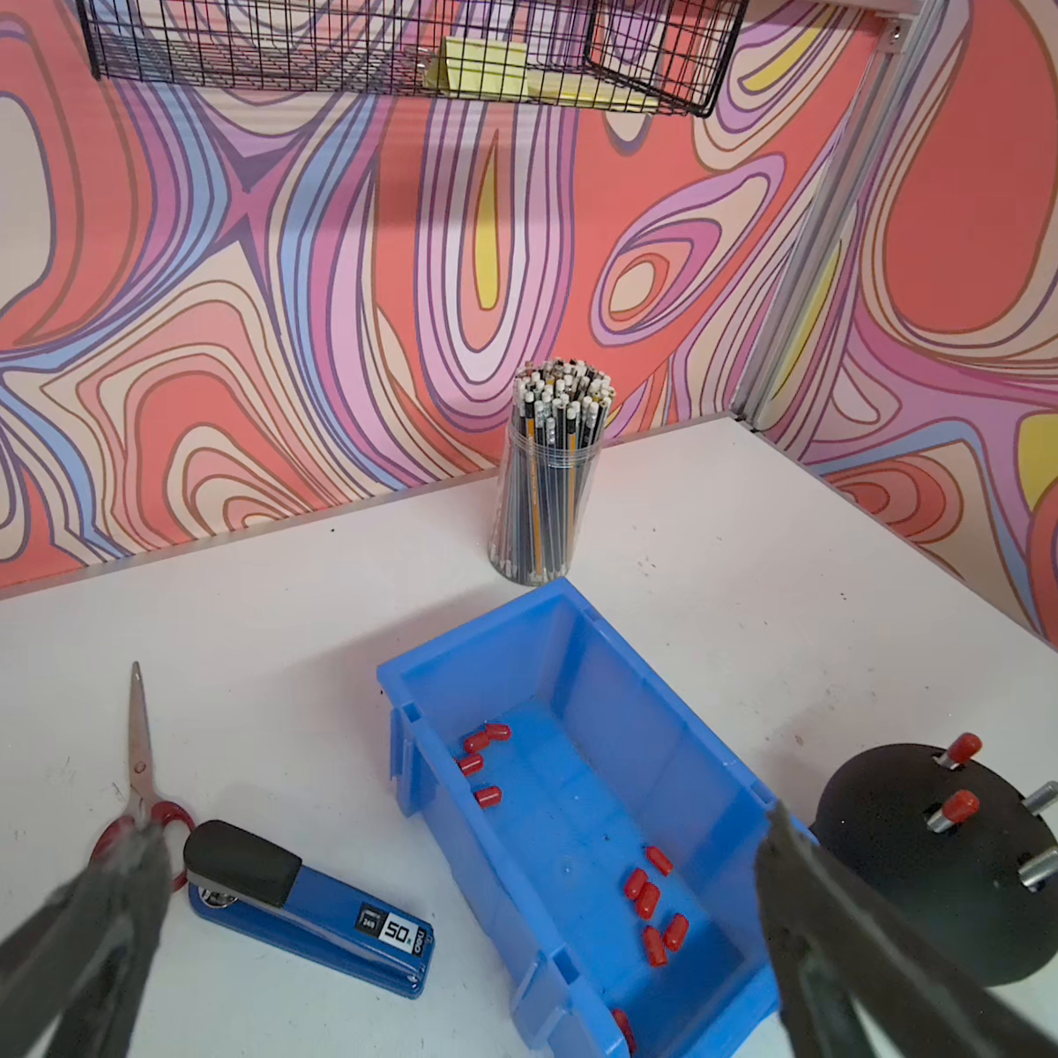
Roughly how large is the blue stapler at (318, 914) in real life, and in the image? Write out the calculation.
True span ≈ 14.6 cm
Edges: (184, 857), (430, 962)
Apparent span = √((430 - 184)² + (962 - 857)²) = 267 px
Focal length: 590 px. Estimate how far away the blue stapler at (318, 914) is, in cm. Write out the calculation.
Distance from the camera = focal length · true span / apparent span = 590 · 14.6 / 267 = 32.3 cm
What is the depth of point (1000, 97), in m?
0.572
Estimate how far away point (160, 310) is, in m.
0.481
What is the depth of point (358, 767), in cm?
43.3
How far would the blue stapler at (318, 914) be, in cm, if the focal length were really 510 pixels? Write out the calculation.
Distance from the camera = focal length · true span / apparent span = 510 · 14.6 / 267 = 27.9 cm
